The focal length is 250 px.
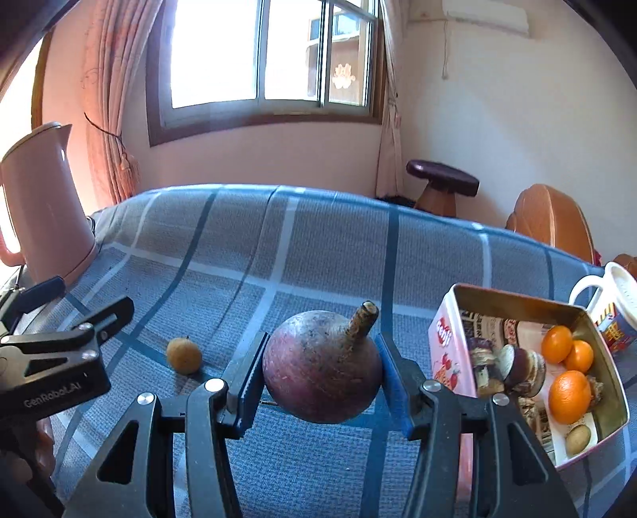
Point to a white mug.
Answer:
[621, 303]

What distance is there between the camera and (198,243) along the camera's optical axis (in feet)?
0.80

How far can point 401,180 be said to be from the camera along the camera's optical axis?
2134mm

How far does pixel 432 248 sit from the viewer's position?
0.723 ft

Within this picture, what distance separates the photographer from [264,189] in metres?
0.26

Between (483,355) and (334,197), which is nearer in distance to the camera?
(483,355)

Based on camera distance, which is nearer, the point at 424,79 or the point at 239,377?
the point at 239,377

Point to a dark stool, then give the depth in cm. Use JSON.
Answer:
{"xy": [442, 183], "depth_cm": 155.6}

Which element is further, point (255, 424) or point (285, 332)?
point (255, 424)

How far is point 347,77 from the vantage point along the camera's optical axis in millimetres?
1454

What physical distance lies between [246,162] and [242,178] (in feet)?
0.28

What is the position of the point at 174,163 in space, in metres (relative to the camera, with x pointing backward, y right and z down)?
(-0.864, -0.648, -0.490)

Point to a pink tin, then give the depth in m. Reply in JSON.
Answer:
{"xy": [518, 297], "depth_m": 0.163}

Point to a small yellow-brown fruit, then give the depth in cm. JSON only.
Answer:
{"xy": [184, 355], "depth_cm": 14.2}

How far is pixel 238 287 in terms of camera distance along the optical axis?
0.22 m

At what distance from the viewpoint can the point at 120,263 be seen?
23.3 centimetres

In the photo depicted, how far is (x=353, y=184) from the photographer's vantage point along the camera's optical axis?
193.6 centimetres

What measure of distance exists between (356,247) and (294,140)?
4.405 feet

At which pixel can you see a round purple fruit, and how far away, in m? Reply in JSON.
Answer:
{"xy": [323, 367], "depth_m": 0.080}

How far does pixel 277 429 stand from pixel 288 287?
127 mm

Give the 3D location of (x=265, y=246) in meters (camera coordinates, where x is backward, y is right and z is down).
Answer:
(-0.240, -0.056, -0.028)

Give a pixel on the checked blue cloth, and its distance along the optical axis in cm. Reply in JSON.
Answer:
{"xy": [319, 247], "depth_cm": 23.5}

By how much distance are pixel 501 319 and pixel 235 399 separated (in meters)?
0.23
